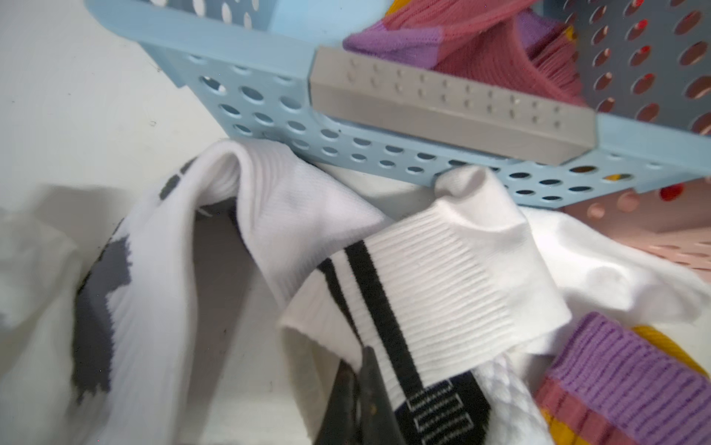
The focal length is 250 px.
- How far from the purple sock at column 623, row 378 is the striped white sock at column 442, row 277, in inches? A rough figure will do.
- My estimate is 4 inches.
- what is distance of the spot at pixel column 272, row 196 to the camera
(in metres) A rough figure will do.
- Roughly 0.10 metres.
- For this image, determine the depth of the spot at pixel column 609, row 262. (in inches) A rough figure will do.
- Estimated at 6 inches.
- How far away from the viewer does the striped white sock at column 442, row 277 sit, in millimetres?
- Close to 116 millimetres.
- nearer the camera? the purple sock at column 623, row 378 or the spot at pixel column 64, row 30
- The purple sock at column 623, row 378 is nearer.
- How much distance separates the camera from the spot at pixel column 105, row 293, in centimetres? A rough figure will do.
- Around 11 centimetres.
